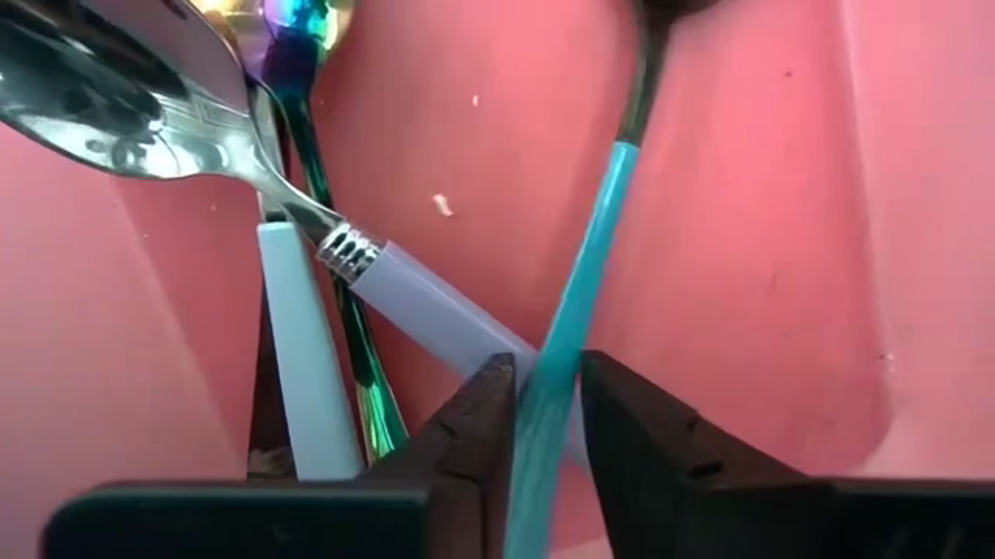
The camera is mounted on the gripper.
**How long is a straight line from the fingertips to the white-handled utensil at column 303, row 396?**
Roughly 5.1 centimetres.

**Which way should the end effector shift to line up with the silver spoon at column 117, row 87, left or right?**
Left, I think.

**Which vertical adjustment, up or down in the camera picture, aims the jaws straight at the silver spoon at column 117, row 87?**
In the picture, up.

